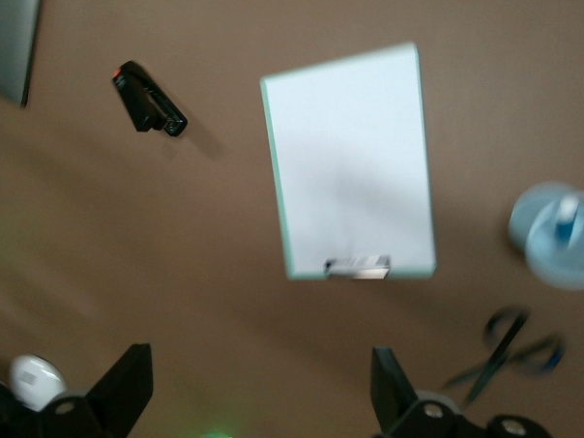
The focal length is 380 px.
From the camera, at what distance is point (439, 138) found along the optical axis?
49.7 cm

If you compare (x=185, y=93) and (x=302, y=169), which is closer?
(x=302, y=169)

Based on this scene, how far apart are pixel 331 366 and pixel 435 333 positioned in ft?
0.577

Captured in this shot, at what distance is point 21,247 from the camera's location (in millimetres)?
781

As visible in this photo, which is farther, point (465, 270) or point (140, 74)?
point (140, 74)

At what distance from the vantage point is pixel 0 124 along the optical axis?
73.2 cm

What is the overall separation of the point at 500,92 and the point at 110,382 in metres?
0.516

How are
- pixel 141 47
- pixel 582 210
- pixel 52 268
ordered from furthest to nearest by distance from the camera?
pixel 52 268 > pixel 141 47 > pixel 582 210

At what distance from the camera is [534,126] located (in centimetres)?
46.1

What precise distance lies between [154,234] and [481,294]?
0.538 metres

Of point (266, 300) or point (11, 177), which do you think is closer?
point (266, 300)

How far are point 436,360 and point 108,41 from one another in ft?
2.405

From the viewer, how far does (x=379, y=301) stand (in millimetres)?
563

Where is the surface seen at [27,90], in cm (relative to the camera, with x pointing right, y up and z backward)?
(-49.7, 24.2, -69.3)

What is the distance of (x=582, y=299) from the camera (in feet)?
1.572

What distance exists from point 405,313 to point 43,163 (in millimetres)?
714

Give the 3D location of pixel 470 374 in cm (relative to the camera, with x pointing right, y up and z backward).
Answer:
(25.9, -22.6, -54.1)

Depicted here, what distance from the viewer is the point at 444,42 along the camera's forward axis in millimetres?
475

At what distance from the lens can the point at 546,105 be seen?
45.3 centimetres

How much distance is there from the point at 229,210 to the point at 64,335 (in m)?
0.503

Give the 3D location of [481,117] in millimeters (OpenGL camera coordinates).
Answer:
(243, 130, -477)

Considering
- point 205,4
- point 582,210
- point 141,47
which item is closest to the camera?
point 582,210

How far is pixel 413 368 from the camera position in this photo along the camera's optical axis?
567 mm
